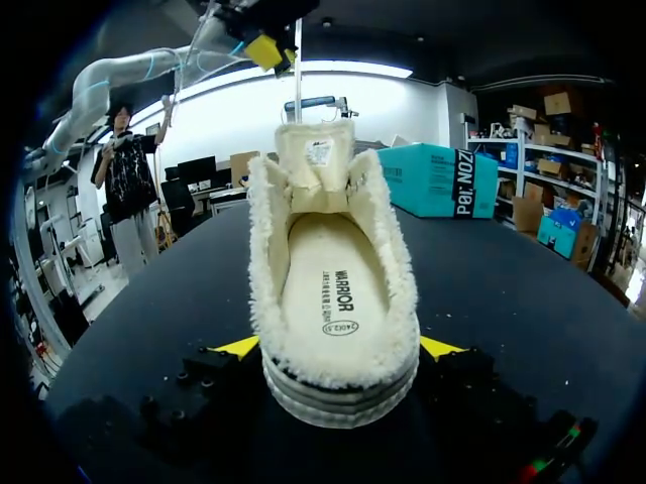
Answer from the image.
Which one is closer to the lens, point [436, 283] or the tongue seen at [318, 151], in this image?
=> the tongue seen at [318, 151]
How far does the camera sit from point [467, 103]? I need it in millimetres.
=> 2675 mm
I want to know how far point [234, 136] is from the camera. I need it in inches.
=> 101.6 in
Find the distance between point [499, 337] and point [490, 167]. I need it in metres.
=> 0.425 m
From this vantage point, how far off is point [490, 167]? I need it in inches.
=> 13.9 in
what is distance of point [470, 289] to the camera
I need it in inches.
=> 6.4 in
